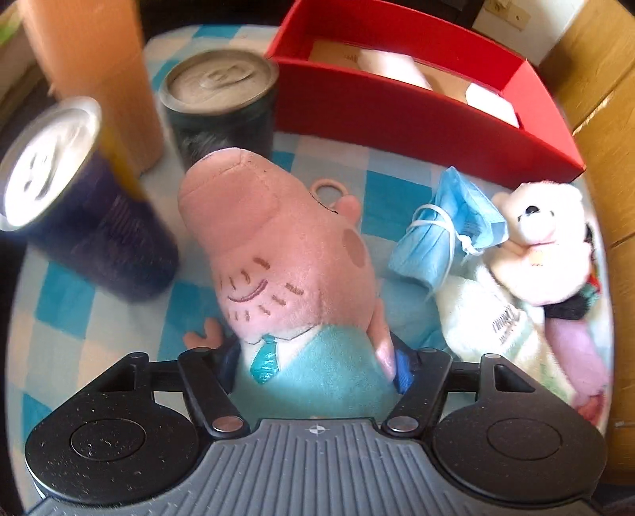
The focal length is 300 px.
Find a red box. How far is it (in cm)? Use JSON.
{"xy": [336, 103], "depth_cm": 17.2}
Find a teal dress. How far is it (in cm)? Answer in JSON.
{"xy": [336, 377], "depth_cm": 9.1}
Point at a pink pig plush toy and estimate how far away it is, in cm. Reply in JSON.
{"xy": [294, 276], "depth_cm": 9.9}
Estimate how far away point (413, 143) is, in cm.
19.6
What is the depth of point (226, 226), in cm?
9.9
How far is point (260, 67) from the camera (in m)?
0.110
